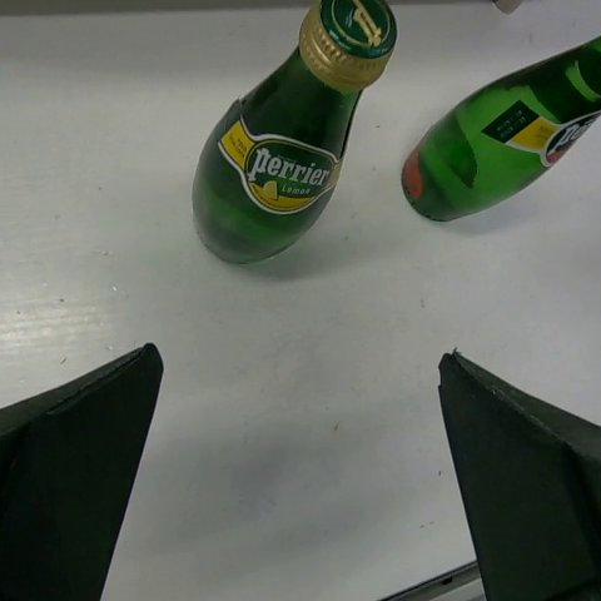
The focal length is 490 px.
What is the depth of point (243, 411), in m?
0.295
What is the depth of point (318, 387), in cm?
31.3
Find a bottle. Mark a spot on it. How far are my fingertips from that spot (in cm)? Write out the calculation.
Where the fingertips would meet: pixel (297, 362), depth ≈ 14.9 cm
Bottle: pixel (512, 130), depth ≈ 26.2 cm
Forward = object depth − fingertip depth = 26.2 − 14.9 = 11.3 cm
Right of the fingertips ≈ 11.1 cm
Down from the fingertips ≈ -11.1 cm
Distance = √(forward² + right² + down²) = √(11.3² + 11.1² + (-11.1)²) = 19.3 cm
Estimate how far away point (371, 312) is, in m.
0.335
